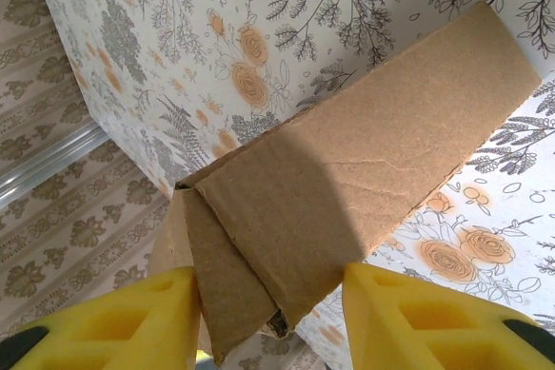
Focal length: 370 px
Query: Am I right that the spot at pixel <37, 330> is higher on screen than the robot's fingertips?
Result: no
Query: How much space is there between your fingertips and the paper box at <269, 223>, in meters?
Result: 0.015
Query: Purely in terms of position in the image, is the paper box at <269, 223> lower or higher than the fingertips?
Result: higher
